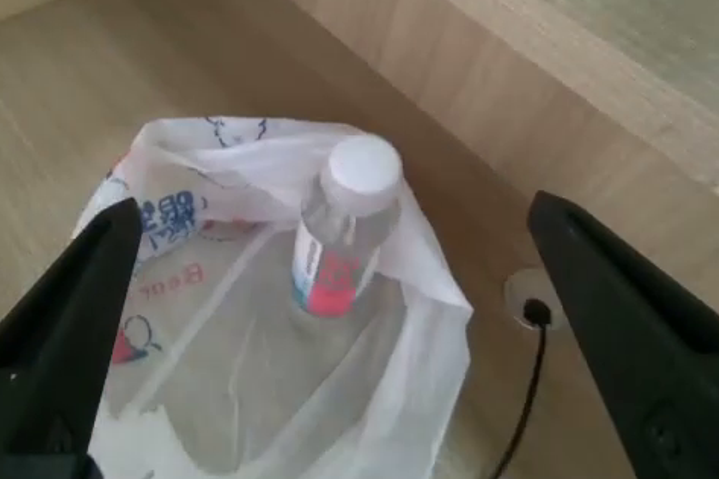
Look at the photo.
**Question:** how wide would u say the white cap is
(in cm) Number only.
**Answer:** 4.2

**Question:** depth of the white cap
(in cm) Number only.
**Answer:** 27.3

